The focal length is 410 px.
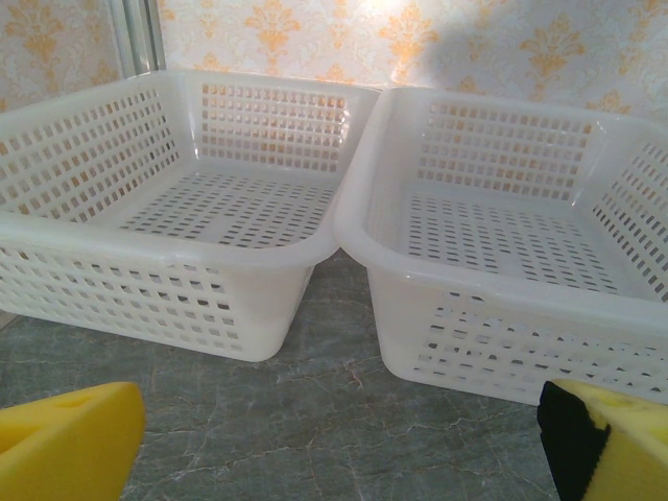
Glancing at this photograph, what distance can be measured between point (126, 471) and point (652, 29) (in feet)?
1.701

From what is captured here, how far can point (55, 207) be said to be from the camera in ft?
1.040

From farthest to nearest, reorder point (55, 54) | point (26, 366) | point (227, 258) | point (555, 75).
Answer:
point (555, 75) → point (55, 54) → point (26, 366) → point (227, 258)

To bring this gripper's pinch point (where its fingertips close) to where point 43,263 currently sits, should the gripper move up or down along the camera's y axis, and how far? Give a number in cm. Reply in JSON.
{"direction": "up", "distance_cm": 2.9}

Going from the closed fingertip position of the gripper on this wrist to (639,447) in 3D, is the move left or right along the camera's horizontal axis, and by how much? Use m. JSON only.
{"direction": "right", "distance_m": 0.047}

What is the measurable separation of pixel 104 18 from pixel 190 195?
0.655 ft

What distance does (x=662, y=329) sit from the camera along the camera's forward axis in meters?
0.139

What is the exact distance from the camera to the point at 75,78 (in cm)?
38.7

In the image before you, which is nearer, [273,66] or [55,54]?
[55,54]

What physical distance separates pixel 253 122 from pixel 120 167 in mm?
153

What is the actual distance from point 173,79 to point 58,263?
33.0 centimetres

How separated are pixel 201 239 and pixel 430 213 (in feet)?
0.721

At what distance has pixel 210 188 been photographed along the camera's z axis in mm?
435

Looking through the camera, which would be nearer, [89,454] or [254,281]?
[89,454]

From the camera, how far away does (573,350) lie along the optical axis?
17.1cm

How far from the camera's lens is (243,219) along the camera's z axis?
0.383 metres

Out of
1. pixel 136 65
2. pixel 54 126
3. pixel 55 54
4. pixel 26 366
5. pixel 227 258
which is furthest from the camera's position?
pixel 136 65

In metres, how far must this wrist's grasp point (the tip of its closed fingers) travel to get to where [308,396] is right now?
0.147

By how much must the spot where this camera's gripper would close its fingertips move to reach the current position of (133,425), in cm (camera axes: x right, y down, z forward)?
(-4.6, 0.5, 0.0)

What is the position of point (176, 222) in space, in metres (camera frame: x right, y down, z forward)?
(-0.138, -0.026, 0.371)

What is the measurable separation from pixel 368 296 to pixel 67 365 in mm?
199

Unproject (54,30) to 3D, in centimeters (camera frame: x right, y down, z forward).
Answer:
(-24.1, -19.4, 35.7)

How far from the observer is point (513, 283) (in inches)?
5.90

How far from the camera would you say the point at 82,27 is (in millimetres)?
387

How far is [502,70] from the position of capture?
41.8 centimetres

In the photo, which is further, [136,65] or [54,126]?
[136,65]

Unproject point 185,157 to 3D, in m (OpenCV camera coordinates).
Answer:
(-0.167, -0.110, 0.477)
